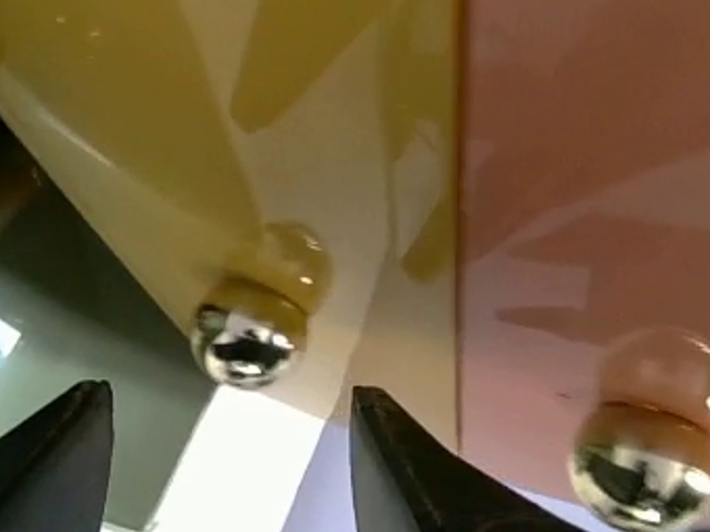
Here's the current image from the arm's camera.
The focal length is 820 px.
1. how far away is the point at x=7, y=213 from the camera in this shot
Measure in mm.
About 237 mm
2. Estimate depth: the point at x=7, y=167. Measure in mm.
About 235 mm
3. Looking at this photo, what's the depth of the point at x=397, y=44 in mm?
About 85 mm
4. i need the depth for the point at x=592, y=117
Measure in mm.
About 85 mm
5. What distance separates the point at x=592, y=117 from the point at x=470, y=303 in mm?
About 46 mm
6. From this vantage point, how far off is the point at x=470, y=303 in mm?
About 127 mm
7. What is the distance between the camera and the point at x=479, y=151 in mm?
About 95 mm
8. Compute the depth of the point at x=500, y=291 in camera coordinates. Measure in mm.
About 120 mm
